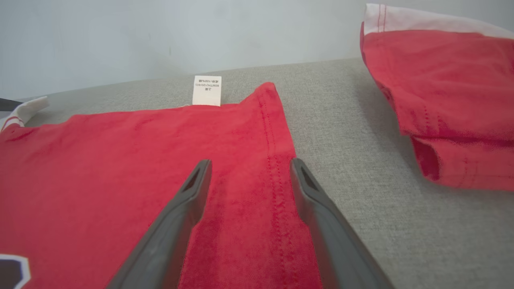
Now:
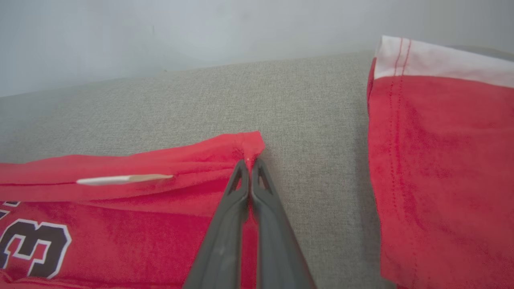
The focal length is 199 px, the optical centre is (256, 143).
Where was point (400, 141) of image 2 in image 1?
[391, 63]
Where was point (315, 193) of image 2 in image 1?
[331, 119]
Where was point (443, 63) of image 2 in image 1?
[410, 19]
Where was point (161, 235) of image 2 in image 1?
[200, 151]
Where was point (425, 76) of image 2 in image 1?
[400, 30]
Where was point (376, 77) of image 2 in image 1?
[365, 33]
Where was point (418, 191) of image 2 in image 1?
[411, 82]
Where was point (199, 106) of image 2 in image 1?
[225, 84]
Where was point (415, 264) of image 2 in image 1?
[420, 110]
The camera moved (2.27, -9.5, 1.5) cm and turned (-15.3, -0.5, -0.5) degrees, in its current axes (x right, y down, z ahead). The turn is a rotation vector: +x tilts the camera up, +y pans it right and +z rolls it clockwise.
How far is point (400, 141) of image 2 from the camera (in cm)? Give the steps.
Same point in image 1: (391, 63)
Lens distortion: small
With the camera's turn undone = (391, 63) rotated by (15.3, 0.5, 0.5) degrees = (417, -7)
Parallax in y = -7 - 141 = -148 px
Pixels from centre = -7 - 143 = -150 px
Depth = (focal length * move down - pixels from centre * move ahead) / parallax = (199 * (-9.5) - (-150) * 1.5) / (-148) = (-1890.5 - (-225)) / (-148) = -1665.5 / (-148) = 11.3 cm
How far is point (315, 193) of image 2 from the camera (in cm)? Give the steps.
Same point in image 1: (331, 119)
Lens distortion: small
With the camera's turn undone = (331, 119) rotated by (15.3, 0.5, 0.5) degrees = (339, 62)
Parallax in y = 62 - 193 = -131 px
Pixels from centre = 62 - 143 = -81 px
Depth = (focal length * move down - pixels from centre * move ahead) / parallax = (199 * (-9.5) - (-81) * 1.5) / (-131) = (-1890.5 - (-121.5)) / (-131) = -1769 / (-131) = 13.5 cm
